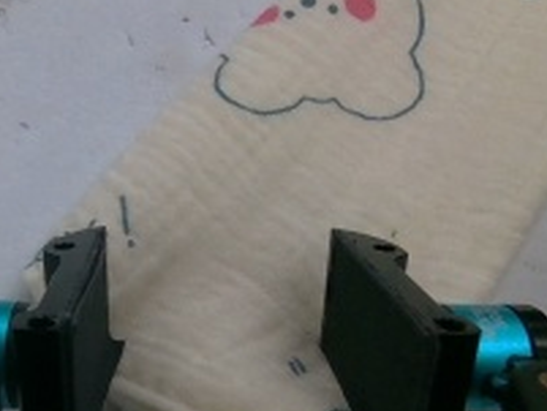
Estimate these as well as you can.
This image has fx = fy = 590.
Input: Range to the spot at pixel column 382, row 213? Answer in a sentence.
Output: The spot at pixel column 382, row 213 sits about 12.1 centimeters away.
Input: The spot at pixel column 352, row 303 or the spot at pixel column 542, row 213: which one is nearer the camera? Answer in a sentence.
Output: The nearer one is the spot at pixel column 352, row 303.
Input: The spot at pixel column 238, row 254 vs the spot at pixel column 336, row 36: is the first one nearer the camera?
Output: yes
